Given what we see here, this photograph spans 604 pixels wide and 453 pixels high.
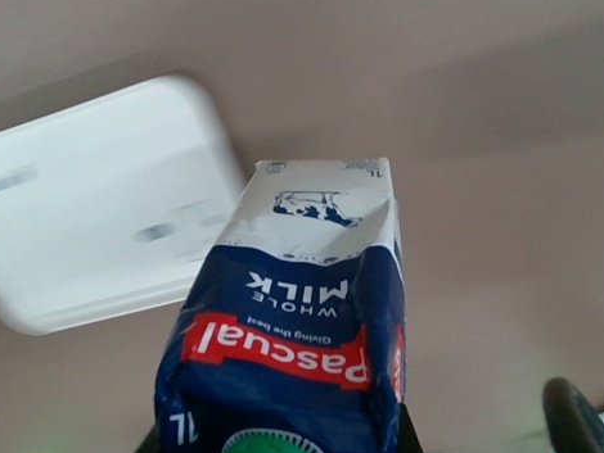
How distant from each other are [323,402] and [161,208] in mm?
390

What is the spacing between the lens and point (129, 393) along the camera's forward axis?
0.64 metres

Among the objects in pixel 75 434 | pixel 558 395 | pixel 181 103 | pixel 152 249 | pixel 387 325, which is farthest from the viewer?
pixel 75 434

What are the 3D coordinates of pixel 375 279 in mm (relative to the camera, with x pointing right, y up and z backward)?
(26, -18, -171)

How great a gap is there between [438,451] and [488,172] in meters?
0.42

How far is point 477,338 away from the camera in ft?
1.82

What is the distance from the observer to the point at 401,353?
0.504ft

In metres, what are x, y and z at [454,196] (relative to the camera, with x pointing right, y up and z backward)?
(0.144, 0.028, -0.466)

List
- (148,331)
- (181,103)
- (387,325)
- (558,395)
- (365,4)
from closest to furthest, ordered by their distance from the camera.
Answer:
(558,395) < (387,325) < (365,4) < (181,103) < (148,331)

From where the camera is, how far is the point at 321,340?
14.6 centimetres

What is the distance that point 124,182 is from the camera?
472 millimetres

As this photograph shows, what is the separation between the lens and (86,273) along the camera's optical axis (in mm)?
534

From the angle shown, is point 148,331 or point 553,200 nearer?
point 553,200

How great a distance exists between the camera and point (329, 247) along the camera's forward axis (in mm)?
201

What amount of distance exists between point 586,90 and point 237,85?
293mm

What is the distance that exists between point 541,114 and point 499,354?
28.6 centimetres

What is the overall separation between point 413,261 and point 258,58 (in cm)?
24.7

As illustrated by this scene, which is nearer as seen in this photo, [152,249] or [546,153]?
[546,153]

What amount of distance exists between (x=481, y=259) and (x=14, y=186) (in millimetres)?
464

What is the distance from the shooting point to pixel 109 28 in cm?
40.8

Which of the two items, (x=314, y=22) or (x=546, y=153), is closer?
(x=314, y=22)

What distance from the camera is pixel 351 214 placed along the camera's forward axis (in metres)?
0.23

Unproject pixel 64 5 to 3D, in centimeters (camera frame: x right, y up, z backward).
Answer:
(-18.7, 17.4, -40.1)
